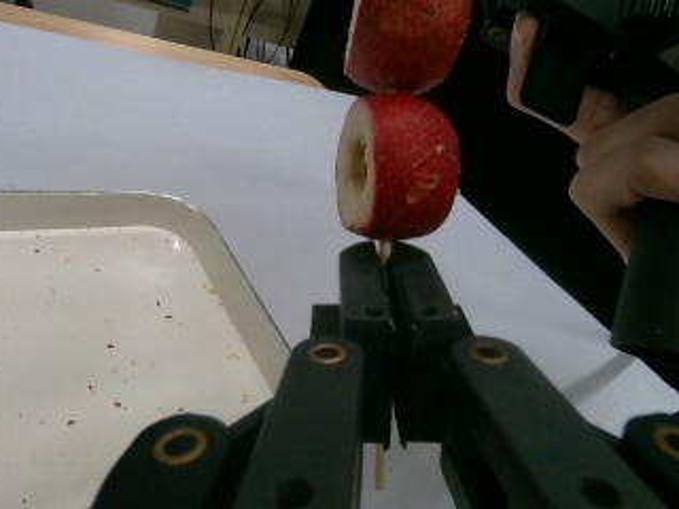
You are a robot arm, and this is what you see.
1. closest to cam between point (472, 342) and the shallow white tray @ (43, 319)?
Point (472, 342) is nearer the lens.
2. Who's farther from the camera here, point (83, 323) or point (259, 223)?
Point (259, 223) is the farther one.
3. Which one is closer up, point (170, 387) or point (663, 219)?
point (663, 219)
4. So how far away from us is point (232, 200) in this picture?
Estimated at 0.304 m.
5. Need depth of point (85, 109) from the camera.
That's 0.304 m.
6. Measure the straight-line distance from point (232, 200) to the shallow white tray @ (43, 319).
It's about 0.146 m.
